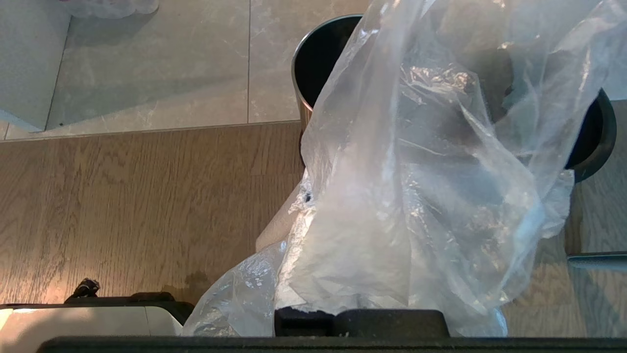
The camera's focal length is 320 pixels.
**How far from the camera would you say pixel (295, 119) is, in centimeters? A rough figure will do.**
It's about 76 centimeters away.

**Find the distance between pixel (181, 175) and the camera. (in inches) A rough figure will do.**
Around 29 inches.

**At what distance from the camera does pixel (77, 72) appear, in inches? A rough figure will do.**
Maybe 33 inches.

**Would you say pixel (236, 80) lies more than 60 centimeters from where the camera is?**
Yes

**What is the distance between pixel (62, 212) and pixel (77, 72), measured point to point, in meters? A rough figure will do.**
0.38 meters

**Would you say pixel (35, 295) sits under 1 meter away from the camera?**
Yes

